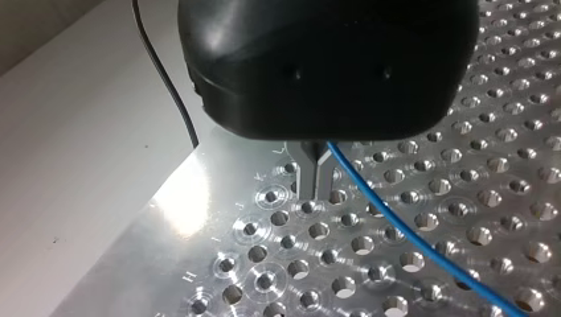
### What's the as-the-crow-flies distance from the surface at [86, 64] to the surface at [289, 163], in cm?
That's roughly 190.5cm.

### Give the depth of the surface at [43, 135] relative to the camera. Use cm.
Somewhere near 150.2cm.

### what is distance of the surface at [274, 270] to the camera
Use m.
Depth: 0.169m.

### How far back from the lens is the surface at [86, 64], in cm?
It's 182.0cm away.

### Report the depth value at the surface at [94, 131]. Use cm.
I'd estimate 145.2cm.

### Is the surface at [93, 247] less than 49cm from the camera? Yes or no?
no

